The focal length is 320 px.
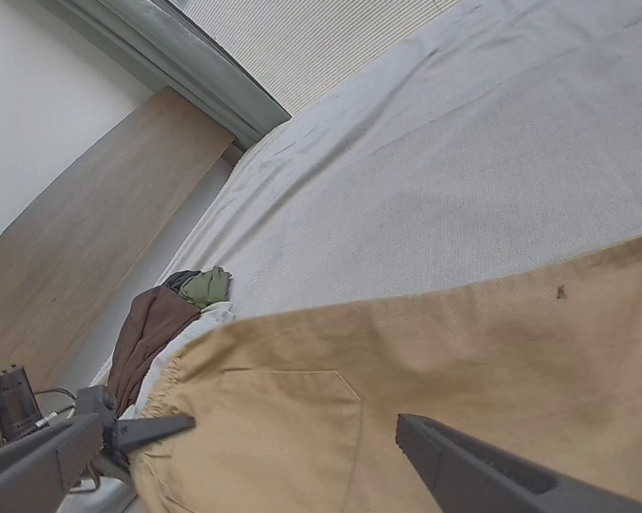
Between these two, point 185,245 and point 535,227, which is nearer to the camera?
point 535,227

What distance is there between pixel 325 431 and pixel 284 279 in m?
0.249

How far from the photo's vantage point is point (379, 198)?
0.395 meters

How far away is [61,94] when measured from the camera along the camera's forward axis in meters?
0.898

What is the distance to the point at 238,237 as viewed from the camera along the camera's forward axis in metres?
0.662

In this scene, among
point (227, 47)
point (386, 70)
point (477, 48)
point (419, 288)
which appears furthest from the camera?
point (227, 47)

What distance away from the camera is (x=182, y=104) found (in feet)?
4.001

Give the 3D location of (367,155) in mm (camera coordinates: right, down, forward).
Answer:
(76, -156, 496)

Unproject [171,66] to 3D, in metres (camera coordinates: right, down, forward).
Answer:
(-0.571, -0.779, 1.081)

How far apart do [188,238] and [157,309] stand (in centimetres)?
54.0

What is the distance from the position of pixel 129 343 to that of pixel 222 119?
3.579ft

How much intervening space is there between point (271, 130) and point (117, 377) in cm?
113.1

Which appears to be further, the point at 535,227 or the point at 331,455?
the point at 535,227

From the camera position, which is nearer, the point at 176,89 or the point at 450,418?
the point at 450,418

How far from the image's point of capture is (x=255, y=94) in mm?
1204

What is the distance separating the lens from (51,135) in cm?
84.6

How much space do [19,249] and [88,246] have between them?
21.6cm

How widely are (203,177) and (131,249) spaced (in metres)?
0.472

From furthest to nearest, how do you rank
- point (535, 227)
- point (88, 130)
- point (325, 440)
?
point (88, 130), point (535, 227), point (325, 440)

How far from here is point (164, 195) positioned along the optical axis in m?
1.049

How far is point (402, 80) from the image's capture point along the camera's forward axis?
60.4 cm

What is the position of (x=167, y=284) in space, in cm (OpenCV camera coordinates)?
(-28.5, 5.2, 55.2)

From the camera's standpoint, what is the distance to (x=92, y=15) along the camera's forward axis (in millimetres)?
905
